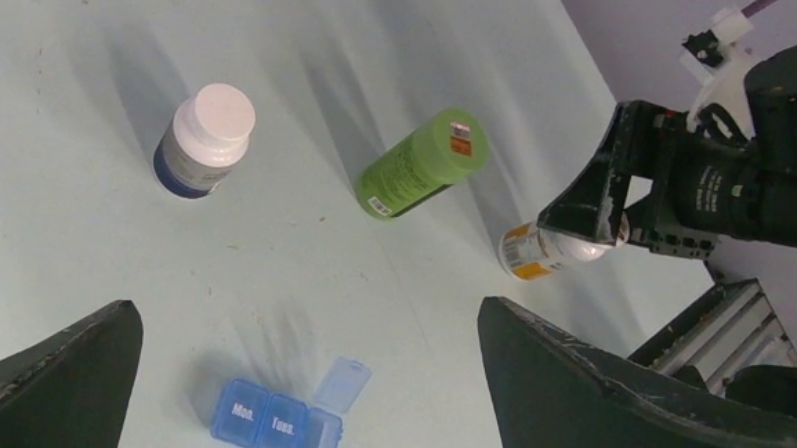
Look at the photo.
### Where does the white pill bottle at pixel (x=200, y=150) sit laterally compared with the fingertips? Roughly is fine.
Left by 0.07 metres.

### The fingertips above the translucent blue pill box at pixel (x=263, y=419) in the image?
Yes.

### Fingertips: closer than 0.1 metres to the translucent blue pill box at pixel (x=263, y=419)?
No.

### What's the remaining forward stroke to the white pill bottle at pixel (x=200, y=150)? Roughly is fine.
0.20 metres.

